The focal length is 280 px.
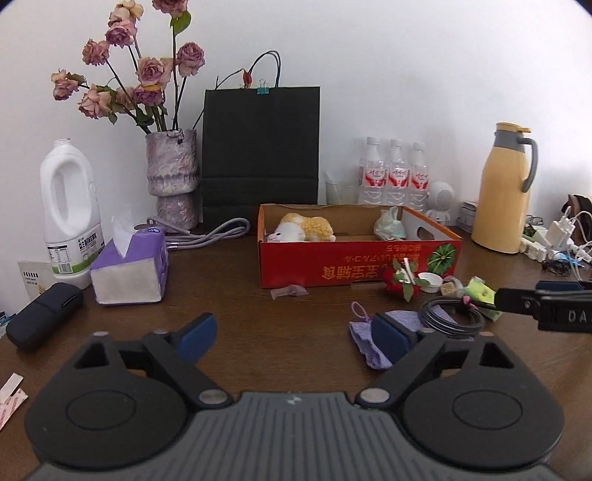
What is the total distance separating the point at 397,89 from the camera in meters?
0.597

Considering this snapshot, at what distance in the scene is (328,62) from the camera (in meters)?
0.572

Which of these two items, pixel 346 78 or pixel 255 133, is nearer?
pixel 255 133

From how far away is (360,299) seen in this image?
1.199 ft

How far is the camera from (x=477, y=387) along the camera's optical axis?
0.176 ft

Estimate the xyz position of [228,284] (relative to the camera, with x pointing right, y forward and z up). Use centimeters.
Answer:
(-9.9, 39.6, -5.3)

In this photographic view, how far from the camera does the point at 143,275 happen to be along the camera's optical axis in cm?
31.6

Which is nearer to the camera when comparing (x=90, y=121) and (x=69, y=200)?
(x=69, y=200)

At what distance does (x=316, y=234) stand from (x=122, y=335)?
1.220 feet

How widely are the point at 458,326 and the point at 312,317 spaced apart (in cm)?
17.7

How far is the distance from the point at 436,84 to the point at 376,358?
2.367 feet

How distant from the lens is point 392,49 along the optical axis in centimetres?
55.4

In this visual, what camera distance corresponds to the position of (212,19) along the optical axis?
0.509m

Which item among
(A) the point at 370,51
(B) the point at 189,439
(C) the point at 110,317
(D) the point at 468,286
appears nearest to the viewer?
(B) the point at 189,439

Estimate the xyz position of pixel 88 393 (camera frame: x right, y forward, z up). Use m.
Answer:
(-0.053, 0.048, -0.037)

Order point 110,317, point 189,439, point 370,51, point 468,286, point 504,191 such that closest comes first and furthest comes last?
point 189,439 → point 110,317 → point 468,286 → point 504,191 → point 370,51

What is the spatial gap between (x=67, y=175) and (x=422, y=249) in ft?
1.875

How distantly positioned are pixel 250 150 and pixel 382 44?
455 mm

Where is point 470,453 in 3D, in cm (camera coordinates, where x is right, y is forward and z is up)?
(3.4, 3.5, -4.0)

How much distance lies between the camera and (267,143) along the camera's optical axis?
0.544 metres

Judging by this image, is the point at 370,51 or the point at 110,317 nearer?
the point at 110,317

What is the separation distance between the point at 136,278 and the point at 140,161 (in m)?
0.472

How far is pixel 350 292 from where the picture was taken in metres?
0.381
